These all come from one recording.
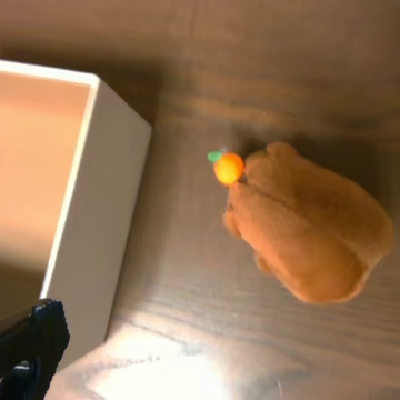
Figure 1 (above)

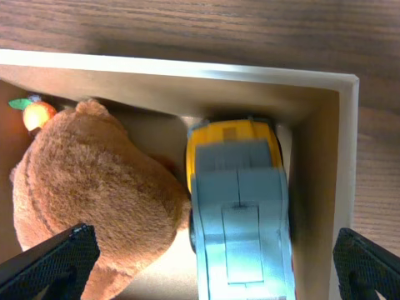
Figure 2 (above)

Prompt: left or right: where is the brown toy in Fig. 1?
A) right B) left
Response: A

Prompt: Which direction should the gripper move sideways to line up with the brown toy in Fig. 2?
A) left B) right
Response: A

